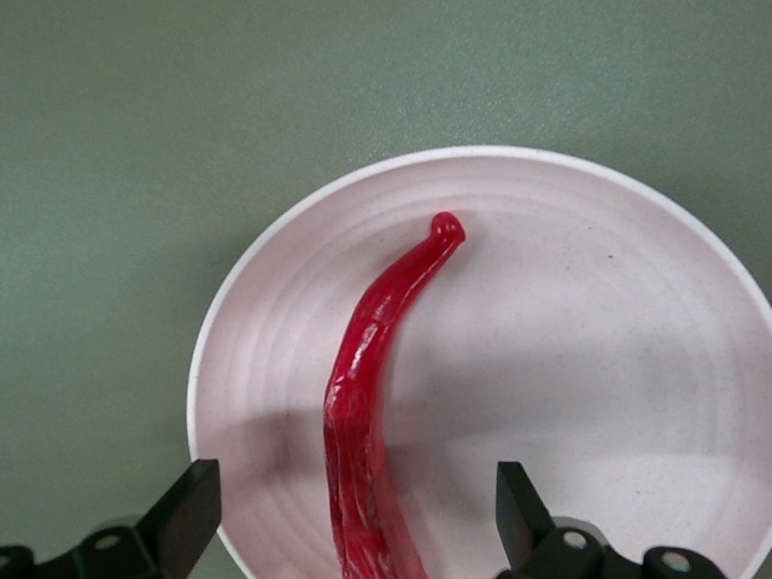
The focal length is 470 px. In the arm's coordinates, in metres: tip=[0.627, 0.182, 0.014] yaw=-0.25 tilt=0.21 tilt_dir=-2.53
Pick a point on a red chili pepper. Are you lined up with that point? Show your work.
Red chili pepper: at (374, 542)
Spot straight below the gripper: (360, 471)
Error right in the image ~ 0.006 m
Error up in the image ~ -0.019 m
Image right, in the arm's axes = (cos(yaw), sin(yaw)) = (cos(-0.25), sin(-0.25)) = (0.969, -0.247)
Image up, in the arm's axes = (-sin(yaw), cos(yaw)) = (0.247, 0.969)
Move = error right * image right + error up * image up = 0.006 * (0.969, -0.247) + (-0.019) * (0.247, 0.969) = (0.001, -0.020) m
New position = tip + move = (0.627, 0.182) + (0.001, -0.020) = (0.628, 0.162) m
Length of the move = sqrt(0.001**2 + (-0.020)**2) = 0.02002 m
Lined up (within 0.02 m)? 0.02002 >= 0.02, so no
